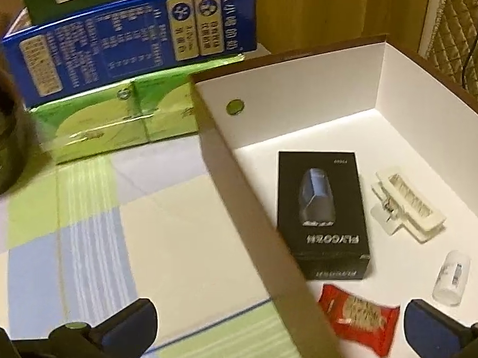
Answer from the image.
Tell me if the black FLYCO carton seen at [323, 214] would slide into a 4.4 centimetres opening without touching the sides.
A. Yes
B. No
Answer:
B
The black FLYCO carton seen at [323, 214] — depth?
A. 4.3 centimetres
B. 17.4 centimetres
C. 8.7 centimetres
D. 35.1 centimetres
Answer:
D
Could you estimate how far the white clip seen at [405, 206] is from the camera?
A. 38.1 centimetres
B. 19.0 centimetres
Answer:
A
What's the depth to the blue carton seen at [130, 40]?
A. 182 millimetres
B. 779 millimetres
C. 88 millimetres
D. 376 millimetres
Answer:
D
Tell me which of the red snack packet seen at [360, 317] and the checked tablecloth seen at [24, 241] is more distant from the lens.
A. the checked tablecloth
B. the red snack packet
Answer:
A
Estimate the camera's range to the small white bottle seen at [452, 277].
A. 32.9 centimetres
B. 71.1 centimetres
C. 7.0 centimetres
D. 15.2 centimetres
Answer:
A
